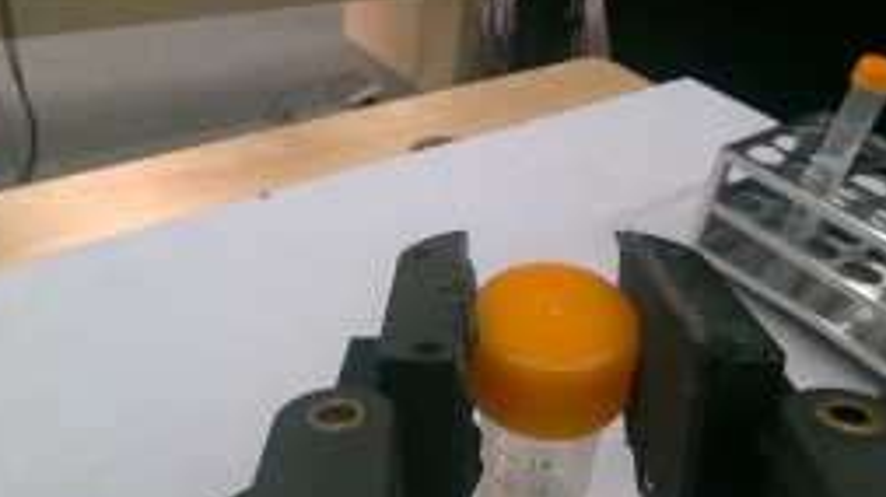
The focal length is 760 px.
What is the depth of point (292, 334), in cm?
35.2
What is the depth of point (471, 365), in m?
0.094
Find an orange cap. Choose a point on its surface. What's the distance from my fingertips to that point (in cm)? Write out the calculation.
Where the fingertips would meet: at (532, 300), depth ≈ 11.2 cm
Orange cap: at (555, 316), depth ≈ 9.4 cm
Ahead = object depth − fingertip depth = 9.4 − 11.2 = -1.8 cm
Right of the fingertips ≈ 0.1 cm
Down from the fingertips ≈ 0.2 cm
Total distance = √(ahead² + right² + down²) = √((-1.8)² + 0.1² + 0.2²) = 1.8 cm
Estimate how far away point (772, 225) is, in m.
0.395
